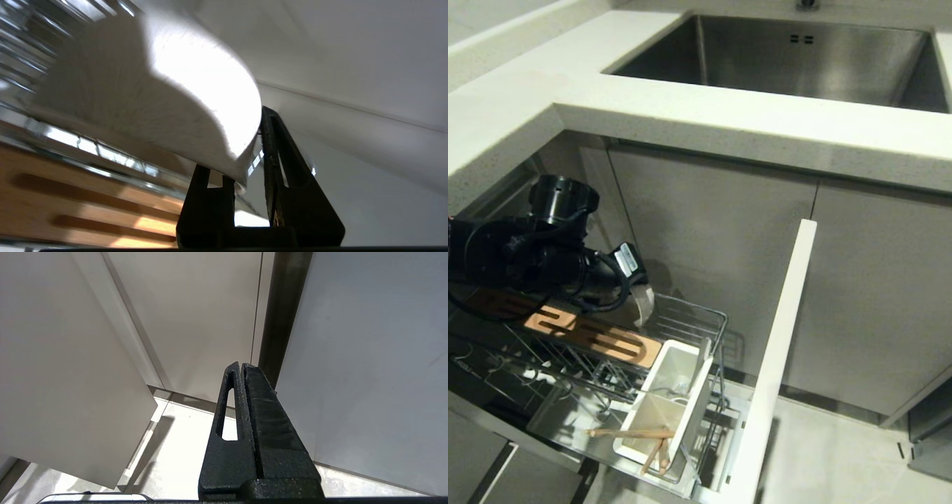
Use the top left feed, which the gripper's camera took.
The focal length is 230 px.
- Work out how far the point at (x=245, y=45) is from the camera's viewpoint. Report lengths in millimeters. Number only.
= 350
